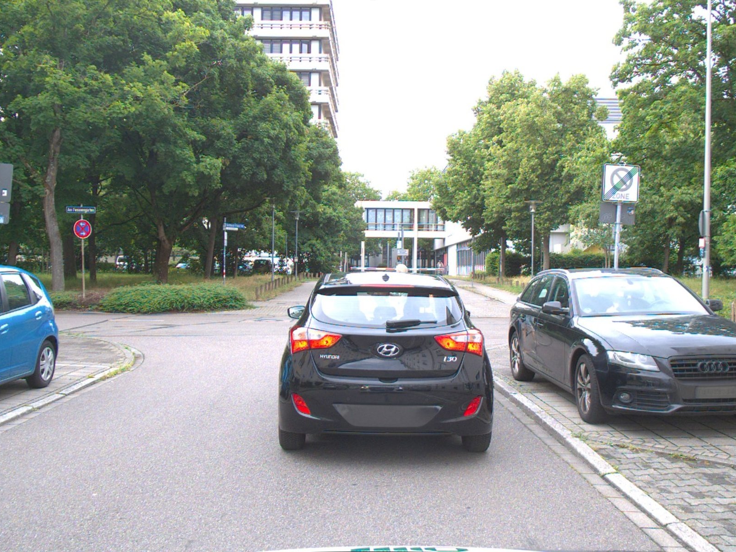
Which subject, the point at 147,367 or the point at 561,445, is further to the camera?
the point at 147,367

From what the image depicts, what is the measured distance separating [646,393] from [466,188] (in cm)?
4383

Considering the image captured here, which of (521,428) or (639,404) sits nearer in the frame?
(639,404)

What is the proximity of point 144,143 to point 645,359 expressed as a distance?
29201 mm

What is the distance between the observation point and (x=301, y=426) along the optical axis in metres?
5.79

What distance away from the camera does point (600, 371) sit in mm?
6922

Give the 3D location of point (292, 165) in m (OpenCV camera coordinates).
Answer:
(-3.16, -4.42, 31.18)

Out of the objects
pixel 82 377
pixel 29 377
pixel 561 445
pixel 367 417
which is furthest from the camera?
pixel 82 377

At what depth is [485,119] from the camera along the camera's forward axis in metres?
49.2

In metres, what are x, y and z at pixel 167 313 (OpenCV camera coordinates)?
(-6.63, 1.18, 24.62)

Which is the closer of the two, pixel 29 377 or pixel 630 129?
pixel 29 377

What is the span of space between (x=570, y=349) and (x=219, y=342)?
9.36 metres

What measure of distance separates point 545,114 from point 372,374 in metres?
39.2

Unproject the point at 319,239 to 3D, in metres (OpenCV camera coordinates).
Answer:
(-3.84, -2.78, 59.39)

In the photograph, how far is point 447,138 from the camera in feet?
164

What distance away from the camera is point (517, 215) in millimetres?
43520

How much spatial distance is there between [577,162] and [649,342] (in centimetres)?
2954

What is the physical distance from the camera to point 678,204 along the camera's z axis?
41.7 meters

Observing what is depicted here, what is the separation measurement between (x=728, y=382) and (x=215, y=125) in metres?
25.1

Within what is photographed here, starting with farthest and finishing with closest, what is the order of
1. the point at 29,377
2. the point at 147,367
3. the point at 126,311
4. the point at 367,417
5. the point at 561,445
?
the point at 126,311 → the point at 147,367 → the point at 29,377 → the point at 561,445 → the point at 367,417

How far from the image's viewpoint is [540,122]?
4246 centimetres

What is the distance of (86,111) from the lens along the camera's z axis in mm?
25408

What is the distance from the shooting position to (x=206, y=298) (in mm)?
25419
